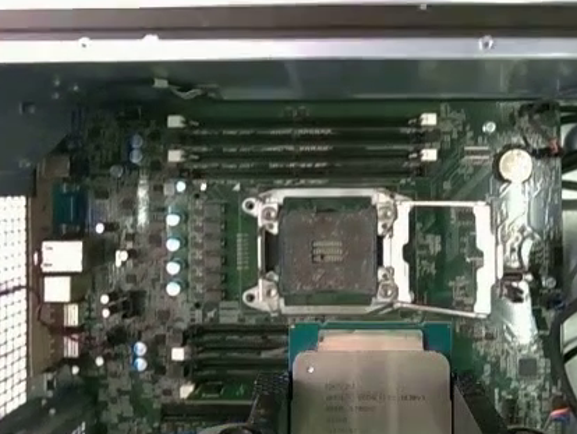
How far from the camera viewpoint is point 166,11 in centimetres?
18.8

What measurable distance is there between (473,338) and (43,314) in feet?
0.821

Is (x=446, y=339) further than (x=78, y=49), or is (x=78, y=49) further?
(x=78, y=49)

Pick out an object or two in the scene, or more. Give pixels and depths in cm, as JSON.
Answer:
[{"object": "cpu", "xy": [371, 416], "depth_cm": 15.2}]

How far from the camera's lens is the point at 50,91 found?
27.7cm

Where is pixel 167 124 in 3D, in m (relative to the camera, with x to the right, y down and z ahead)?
(-0.070, -0.054, 0.329)

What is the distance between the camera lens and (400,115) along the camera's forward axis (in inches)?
12.91

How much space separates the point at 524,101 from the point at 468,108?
35mm

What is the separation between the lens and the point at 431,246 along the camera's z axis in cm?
33.3

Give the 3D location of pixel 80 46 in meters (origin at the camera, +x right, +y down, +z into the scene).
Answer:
(-0.071, -0.059, 0.193)

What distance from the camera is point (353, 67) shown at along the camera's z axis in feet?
0.810

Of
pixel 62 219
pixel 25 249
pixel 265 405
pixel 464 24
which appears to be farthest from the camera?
pixel 62 219

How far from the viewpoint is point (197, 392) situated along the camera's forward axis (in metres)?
0.347

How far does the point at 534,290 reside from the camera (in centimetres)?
32.9

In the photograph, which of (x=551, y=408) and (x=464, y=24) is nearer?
(x=464, y=24)

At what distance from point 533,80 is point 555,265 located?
12.4 cm

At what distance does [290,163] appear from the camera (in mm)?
337
